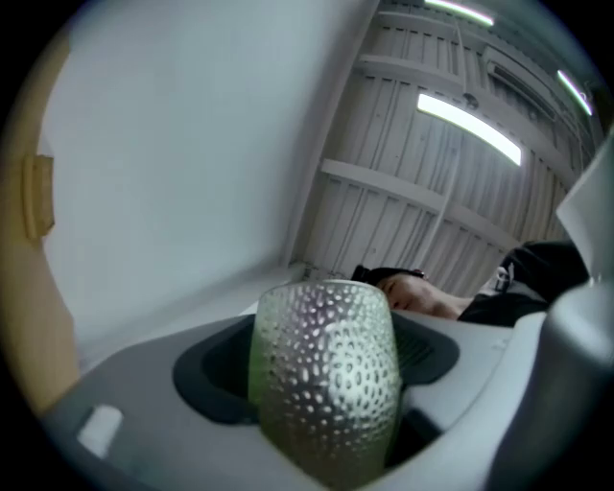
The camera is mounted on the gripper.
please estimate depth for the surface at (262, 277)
1.45 meters
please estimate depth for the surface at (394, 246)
1.62 meters
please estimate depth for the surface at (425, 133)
1.20 meters
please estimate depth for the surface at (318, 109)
1.12 meters
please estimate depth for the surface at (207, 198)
0.67 meters
